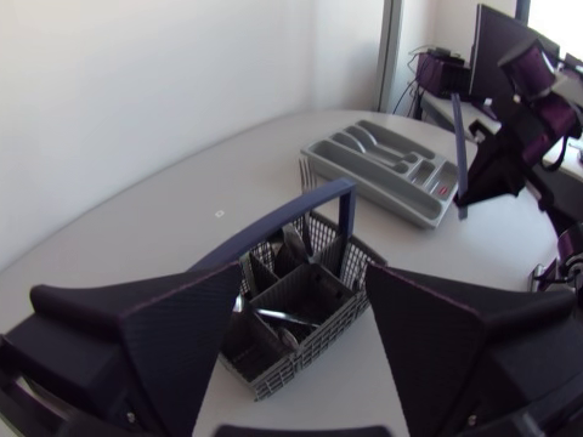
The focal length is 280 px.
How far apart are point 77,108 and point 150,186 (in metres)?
0.280

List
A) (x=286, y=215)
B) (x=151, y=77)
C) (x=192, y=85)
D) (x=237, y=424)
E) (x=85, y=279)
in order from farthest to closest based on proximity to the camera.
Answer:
(x=192, y=85), (x=151, y=77), (x=85, y=279), (x=237, y=424), (x=286, y=215)

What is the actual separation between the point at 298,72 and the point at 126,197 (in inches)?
27.89

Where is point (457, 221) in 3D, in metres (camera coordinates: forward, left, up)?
(0.537, -0.369, -0.013)

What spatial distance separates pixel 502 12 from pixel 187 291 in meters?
1.470

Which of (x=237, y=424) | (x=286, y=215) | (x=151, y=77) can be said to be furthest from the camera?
(x=151, y=77)

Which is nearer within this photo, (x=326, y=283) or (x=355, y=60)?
(x=326, y=283)

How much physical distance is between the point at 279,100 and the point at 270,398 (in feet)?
2.902

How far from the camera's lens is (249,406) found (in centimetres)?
29.7

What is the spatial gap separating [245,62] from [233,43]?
0.257 feet

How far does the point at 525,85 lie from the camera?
0.202m

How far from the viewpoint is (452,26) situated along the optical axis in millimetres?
1436

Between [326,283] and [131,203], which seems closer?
[326,283]

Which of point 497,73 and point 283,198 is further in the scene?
point 497,73

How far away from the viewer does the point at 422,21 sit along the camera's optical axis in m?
1.362

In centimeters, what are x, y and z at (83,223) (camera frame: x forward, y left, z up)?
(53.4, 51.0, -2.4)

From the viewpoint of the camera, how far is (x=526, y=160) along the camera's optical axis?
21.8 centimetres

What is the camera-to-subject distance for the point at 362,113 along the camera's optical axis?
966 mm

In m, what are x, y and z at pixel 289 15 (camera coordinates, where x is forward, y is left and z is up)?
(0.721, 0.012, 0.660)

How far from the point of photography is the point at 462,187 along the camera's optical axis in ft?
0.923

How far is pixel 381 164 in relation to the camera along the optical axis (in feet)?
2.181

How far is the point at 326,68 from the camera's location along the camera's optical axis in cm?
98.7

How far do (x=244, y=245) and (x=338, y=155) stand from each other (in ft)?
1.666
